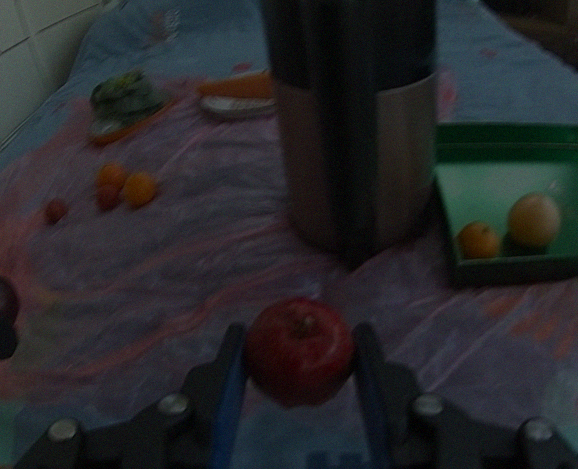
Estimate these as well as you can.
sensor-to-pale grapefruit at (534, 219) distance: 27.3 cm
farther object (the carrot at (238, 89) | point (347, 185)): the carrot at (238, 89)
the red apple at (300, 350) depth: 9.7 cm
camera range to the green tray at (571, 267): 24.4 cm
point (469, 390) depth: 21.2 cm
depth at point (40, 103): 123.7 cm
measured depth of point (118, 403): 24.8 cm
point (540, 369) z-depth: 20.6 cm
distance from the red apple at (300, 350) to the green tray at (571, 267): 27.2 cm
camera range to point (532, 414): 18.7 cm
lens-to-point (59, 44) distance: 130.0 cm
